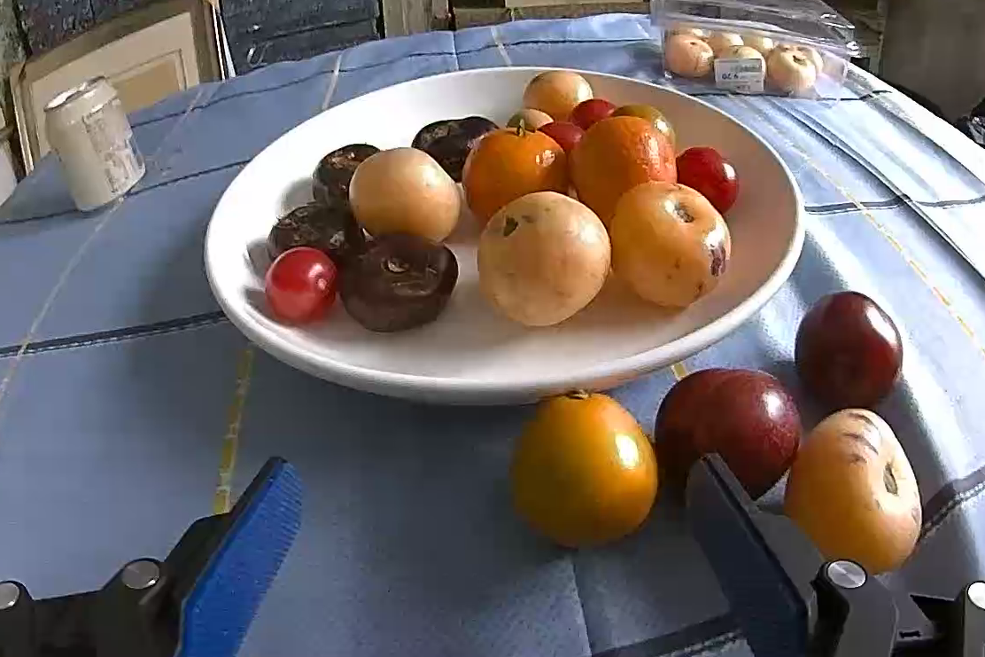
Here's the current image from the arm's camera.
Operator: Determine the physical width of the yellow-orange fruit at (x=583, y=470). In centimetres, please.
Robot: 3.6cm
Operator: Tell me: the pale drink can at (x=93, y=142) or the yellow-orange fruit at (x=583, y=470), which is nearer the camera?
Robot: the yellow-orange fruit
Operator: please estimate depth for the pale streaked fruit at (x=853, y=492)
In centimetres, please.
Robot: 10.7cm
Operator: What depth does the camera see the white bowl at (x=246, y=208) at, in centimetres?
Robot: 23.0cm
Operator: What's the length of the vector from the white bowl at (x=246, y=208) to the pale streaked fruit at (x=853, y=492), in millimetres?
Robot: 254mm
